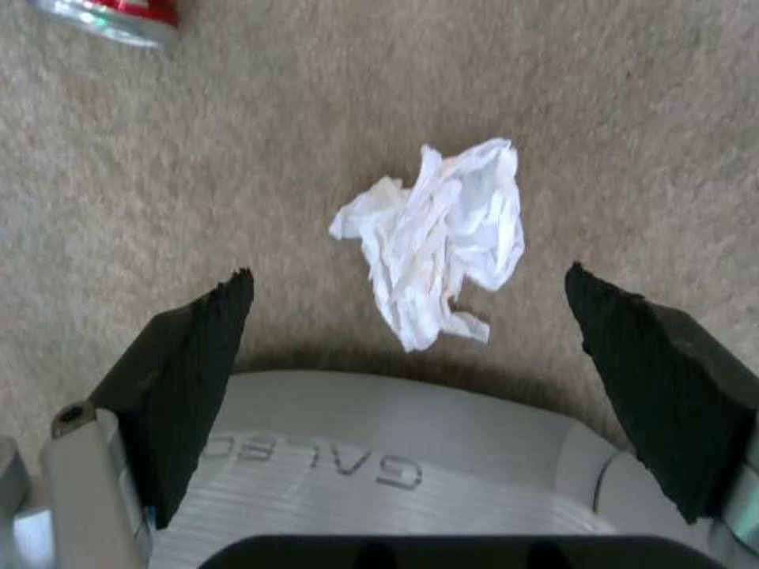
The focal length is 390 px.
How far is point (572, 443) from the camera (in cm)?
19.6
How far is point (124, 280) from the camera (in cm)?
28.0
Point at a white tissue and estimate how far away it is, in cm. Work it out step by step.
Pixel: (447, 230)
Opposite edges: (420, 166), (436, 336)
Size in pixels = √((436 − 420)² + (336 − 166)²) = 171 px
Real size ≈ 7.9 cm
Depth = focal length × real size / size in pixels = 390 × 7.9 / 171 = 18.0 cm
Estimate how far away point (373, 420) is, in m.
0.201
